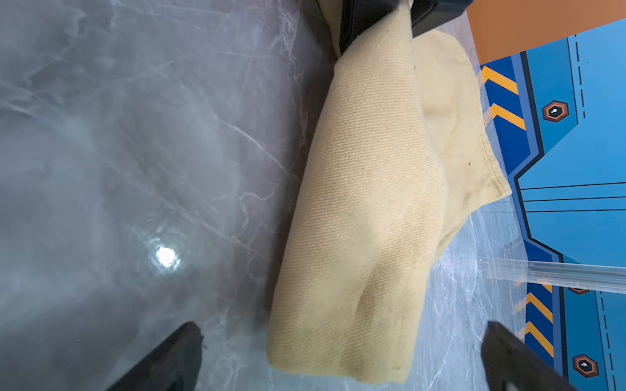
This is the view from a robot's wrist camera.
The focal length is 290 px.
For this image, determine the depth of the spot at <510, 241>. 24.2in or so.
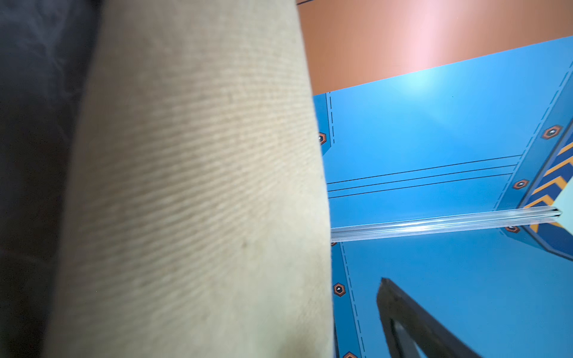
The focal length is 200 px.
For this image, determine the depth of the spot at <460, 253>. 29.9in or so.
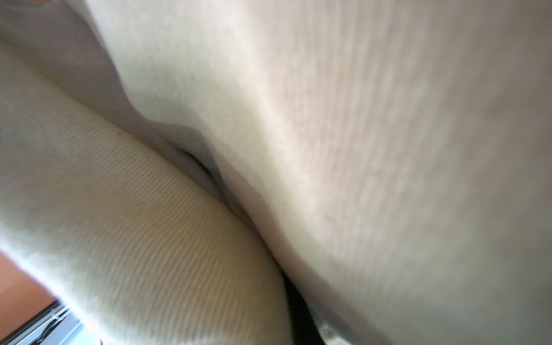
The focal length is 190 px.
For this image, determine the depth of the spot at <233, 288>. 2.3in or so.
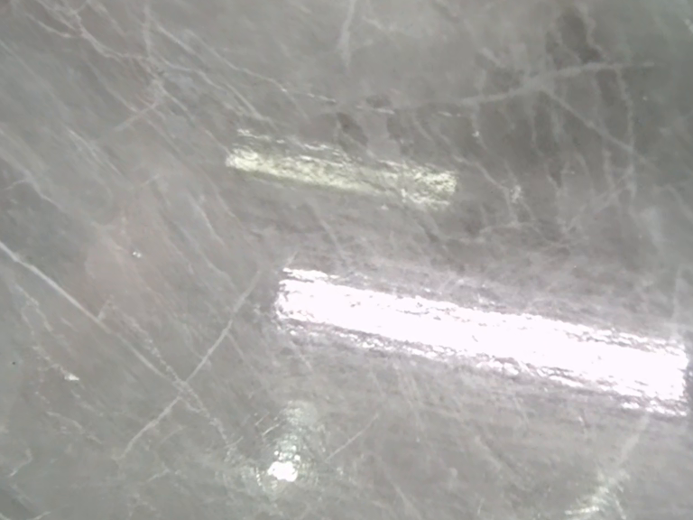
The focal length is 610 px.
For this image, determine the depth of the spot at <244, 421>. 7.0in or so.
